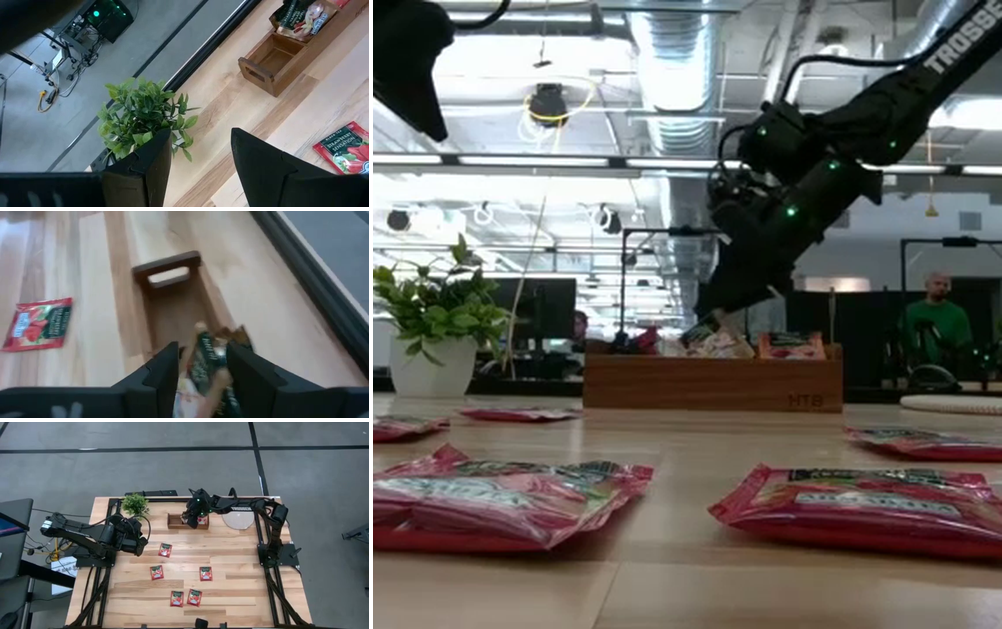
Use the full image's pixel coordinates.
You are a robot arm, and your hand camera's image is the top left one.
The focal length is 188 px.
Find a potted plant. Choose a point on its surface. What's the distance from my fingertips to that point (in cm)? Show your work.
Where the fingertips would meet: pixel (202, 137), depth ≈ 11.0 cm
Potted plant: pixel (141, 117), depth ≈ 30.2 cm
Forward = object depth - fingertip depth = 30.2 - 11.0 = 19.2 cm
Right of the fingertips ≈ -8.1 cm
Down from the fingertips ≈ 0.1 cm
Straight-line distance = sqrt(forward^2 + right^2 + down^2) = sqrt(19.2^2 + (-8.1)^2 + 0.1^2) = 20.8 cm
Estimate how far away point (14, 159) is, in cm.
255.7
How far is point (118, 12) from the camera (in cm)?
243.2
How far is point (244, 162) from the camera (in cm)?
8.7
